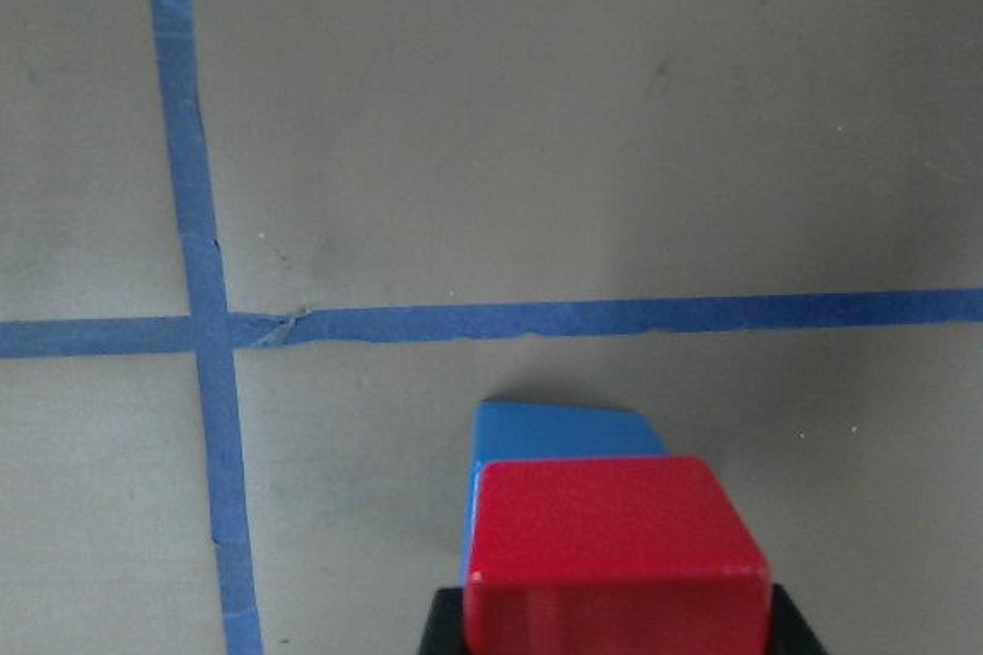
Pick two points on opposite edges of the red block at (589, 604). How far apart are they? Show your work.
Real span ~ 4.9 cm
Edge pixels: (465, 604), (768, 604)
Apparent span = 768 - 465 = 303 px
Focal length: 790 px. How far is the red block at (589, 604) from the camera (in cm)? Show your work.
Distance = focal length * real span / apparent span = 790 * 4.9 / 303 = 12.8 cm
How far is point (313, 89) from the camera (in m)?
0.203
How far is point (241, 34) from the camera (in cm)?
19.9
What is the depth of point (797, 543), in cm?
23.9
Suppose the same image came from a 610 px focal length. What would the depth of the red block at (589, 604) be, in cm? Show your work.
Distance = focal length * real span / apparent span = 610 * 4.9 / 303 = 9.9 cm
